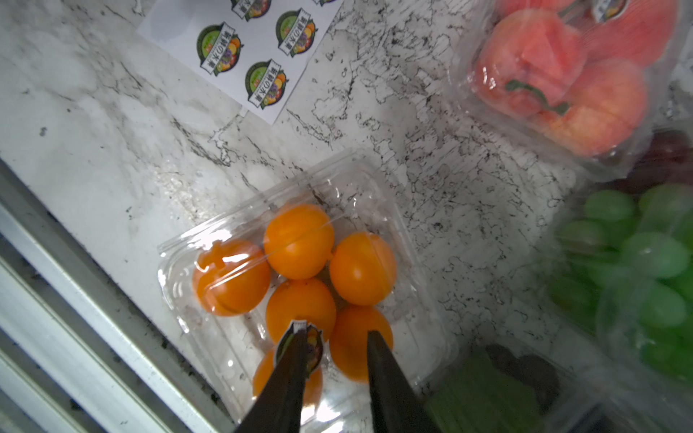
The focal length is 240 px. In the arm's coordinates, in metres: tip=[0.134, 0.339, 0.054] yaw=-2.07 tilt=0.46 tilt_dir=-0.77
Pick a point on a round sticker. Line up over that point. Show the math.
Round sticker: at (316, 348)
Where the gripper would land: (335, 329)
Offset right in the picture ~ -0.009 m
Offset up in the picture ~ -0.003 m
Picture right, in the arm's axes = (cos(yaw), sin(yaw)) = (cos(-2.07), sin(-2.07)) = (-0.479, -0.878)
Picture up, in the arm's axes = (-sin(yaw), cos(yaw)) = (0.878, -0.479)
Move = offset right * picture right + offset up * picture up = -0.009 * (-0.479, -0.878) + (-0.003) * (0.878, -0.479) = (0.002, 0.009) m
New position = tip + move = (0.134, 0.339) + (0.002, 0.009) = (0.136, 0.348) m
Distance to move = sqrt(0.002**2 + 0.009**2) = 0.009 m
Lined up already (within 0.02 m)? 0.009 < 0.02, so yes
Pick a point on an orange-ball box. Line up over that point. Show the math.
Orange-ball box: at (375, 202)
Where the gripper would land: (335, 329)
Offset right in the picture ~ 0.026 m
Offset up in the picture ~ 0.054 m
Picture right, in the arm's axes = (cos(yaw), sin(yaw)) = (cos(-2.07), sin(-2.07)) = (-0.479, -0.878)
Picture up, in the arm's axes = (-sin(yaw), cos(yaw)) = (0.878, -0.479)
Move = offset right * picture right + offset up * picture up = 0.026 * (-0.479, -0.878) + 0.054 * (0.878, -0.479) = (0.035, -0.049) m
New position = tip + move = (0.134, 0.339) + (0.035, -0.049) = (0.169, 0.290) m
Distance to move = sqrt(0.035**2 + (-0.049)**2) = 0.060 m
Lined up already (within 0.02 m)? 0.060 >= 0.02, so no
